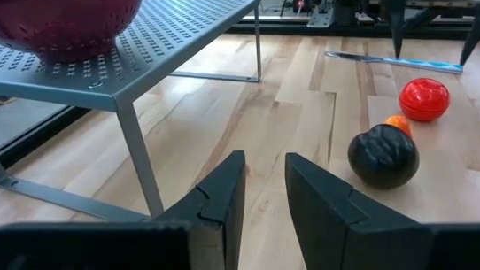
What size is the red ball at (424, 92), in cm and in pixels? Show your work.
Actual size ~ 5.5 cm
Endpoints: (424, 77), (424, 121)
Size in the image = 121 - 77 = 44 px
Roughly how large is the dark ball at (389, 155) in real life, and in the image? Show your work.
Actual size ~ 5.7 cm
Endpoints: (355, 173), (414, 142)
Size in the image = sqrt((414 - 355)**2 + (173 - 142)**2) = 67 px
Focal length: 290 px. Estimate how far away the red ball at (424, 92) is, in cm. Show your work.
Depth = focal length * actual size / size in the image = 290 * 5.5 / 44 = 36.2 cm
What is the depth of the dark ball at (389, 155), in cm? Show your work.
Depth = focal length * actual size / size in the image = 290 * 5.7 / 67 = 24.7 cm
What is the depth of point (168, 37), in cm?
27.0
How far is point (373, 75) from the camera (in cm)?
47.4
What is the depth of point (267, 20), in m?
0.752
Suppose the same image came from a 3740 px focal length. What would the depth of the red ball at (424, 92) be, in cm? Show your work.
Depth = focal length * actual size / size in the image = 3740 * 5.5 / 44 = 467.5 cm
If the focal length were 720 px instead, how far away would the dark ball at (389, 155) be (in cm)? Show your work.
Depth = focal length * actual size / size in the image = 720 * 5.7 / 67 = 61.3 cm
